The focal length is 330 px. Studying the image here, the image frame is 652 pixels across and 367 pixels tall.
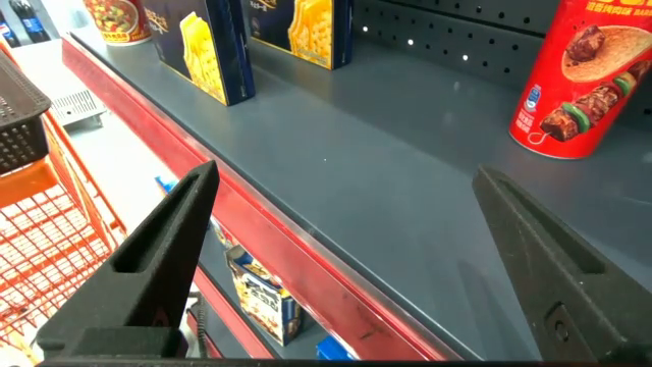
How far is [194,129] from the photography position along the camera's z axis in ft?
1.00

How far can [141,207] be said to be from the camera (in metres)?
1.52

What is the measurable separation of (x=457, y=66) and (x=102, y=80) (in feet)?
1.47

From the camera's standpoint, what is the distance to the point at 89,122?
195.7cm

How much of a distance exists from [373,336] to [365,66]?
1.013 feet

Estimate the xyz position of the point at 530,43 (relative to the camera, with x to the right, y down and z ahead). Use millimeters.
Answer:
(215, -146, 346)

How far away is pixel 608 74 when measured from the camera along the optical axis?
223 mm

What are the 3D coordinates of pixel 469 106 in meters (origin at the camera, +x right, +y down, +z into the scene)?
(0.143, -0.076, 0.330)

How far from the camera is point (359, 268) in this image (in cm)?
19.2

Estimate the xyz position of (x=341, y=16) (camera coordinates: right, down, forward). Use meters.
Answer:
(0.019, -0.186, 0.371)

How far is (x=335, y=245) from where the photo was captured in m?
0.21

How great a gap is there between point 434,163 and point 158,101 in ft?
0.93

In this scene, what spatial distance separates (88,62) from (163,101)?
0.648 feet

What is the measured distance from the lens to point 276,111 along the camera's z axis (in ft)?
1.07

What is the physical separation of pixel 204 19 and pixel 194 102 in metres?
0.08

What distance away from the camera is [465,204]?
23.2 cm

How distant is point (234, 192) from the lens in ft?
0.82

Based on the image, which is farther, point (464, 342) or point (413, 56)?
point (413, 56)

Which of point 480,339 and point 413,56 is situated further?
point 413,56

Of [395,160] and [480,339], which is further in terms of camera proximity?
[395,160]

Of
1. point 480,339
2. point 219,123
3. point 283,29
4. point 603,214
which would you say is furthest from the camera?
point 283,29

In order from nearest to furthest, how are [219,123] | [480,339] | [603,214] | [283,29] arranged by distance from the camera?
[480,339] → [603,214] → [219,123] → [283,29]

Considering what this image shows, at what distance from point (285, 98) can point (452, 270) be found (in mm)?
235
